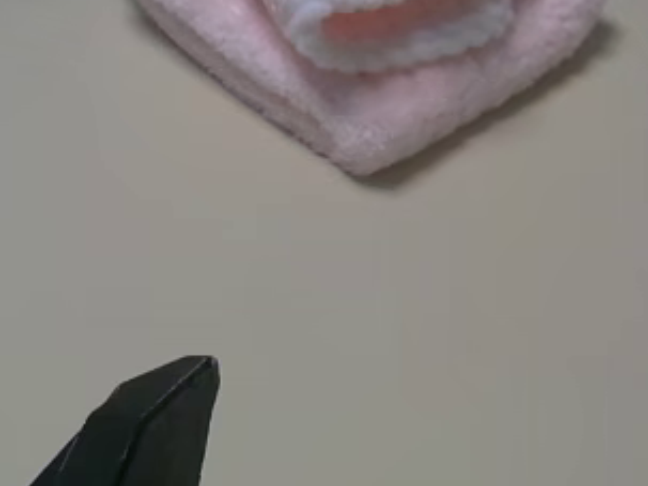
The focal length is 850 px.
how far away is the spot at pixel x=227, y=433 from the camera in this shot
(1) 48mm
(2) 93mm
(3) 181mm
(4) 353mm
3
distance camera the spot at pixel x=135, y=131
(1) 1121mm
(2) 533mm
(3) 253mm
(4) 120mm
3
Say the depth of the spot at pixel x=13, y=97.
(1) 143mm
(2) 262mm
2
How far is the spot at pixel x=272, y=414 from where the picture was taken?
(1) 678mm
(2) 355mm
(3) 185mm
3
distance the spot at pixel x=257, y=347 and the spot at pixel x=236, y=388
13mm
Depth estimate for the spot at pixel x=236, y=388, please.
(1) 190mm
(2) 292mm
(3) 123mm
1
What's the distance from my viewpoint to the spot at pixel x=122, y=330?
(1) 200mm
(2) 119mm
1
Give me the depth of the spot at pixel x=257, y=347.
(1) 395mm
(2) 198mm
(3) 100mm
2
